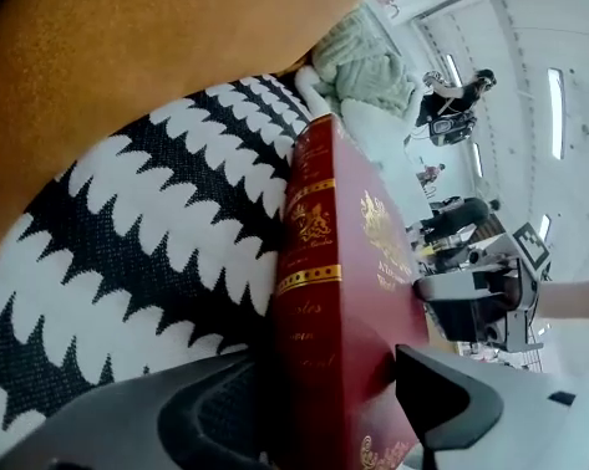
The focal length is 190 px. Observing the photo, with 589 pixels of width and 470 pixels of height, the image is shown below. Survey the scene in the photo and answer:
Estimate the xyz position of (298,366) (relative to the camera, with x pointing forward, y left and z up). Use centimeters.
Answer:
(7.8, 0.1, -6.2)

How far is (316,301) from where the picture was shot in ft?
0.286

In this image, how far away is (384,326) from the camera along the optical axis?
0.096 metres

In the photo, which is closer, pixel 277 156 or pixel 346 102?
pixel 277 156

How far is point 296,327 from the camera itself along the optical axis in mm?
88

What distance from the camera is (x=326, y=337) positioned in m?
0.076

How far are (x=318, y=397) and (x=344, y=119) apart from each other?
0.405 m

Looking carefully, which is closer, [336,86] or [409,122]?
[336,86]

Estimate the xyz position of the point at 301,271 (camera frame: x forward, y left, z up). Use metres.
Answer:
(0.099, -0.004, -0.020)

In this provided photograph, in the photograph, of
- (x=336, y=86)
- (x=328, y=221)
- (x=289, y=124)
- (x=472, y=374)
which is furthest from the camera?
(x=336, y=86)

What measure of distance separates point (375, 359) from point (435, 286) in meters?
0.118

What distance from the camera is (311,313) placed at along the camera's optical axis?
0.281 ft

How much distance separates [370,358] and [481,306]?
0.618ft

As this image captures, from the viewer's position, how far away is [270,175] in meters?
0.145

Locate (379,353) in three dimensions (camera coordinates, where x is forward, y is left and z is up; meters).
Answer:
(0.085, -0.045, -0.067)

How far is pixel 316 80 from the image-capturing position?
11.48 inches

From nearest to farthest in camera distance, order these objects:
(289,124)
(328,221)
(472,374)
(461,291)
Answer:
(472,374) → (328,221) → (461,291) → (289,124)

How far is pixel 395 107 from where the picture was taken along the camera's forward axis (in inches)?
14.08

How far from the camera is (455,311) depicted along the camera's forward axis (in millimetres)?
163

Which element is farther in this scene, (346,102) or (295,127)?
(346,102)

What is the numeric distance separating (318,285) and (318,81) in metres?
0.366

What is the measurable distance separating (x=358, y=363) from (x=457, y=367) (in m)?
0.047
